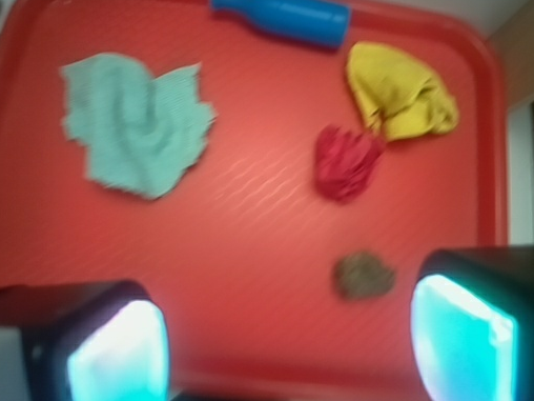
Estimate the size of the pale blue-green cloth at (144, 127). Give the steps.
Physical size ≈ 11.3 cm
Edge pixels: (65, 117), (205, 135)
Size in the image = √((205 − 65)² + (135 − 117)²) = 141 px
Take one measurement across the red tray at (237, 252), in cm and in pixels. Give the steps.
Physical size ≈ 27.3 cm
Edge pixels: (208, 392), (260, 35)
Size in the image = √((260 − 208)² + (392 − 35)²) = 361 px
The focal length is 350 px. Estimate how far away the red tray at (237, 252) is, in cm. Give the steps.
Distance = focal length × physical size / size in the image = 350 × 27.3 / 361 = 26.5 cm
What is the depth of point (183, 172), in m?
0.259
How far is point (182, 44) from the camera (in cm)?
28.5
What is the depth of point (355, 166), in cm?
24.6
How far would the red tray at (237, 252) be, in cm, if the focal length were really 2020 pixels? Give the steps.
Distance = focal length × physical size / size in the image = 2020 × 27.3 / 361 = 152.8 cm
